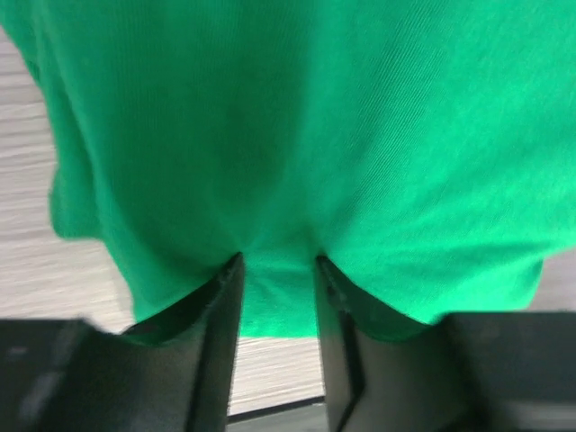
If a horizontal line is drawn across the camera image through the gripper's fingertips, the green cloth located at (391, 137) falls above it.
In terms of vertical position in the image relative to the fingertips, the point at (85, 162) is further up.
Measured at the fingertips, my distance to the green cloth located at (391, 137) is 6.7 cm.
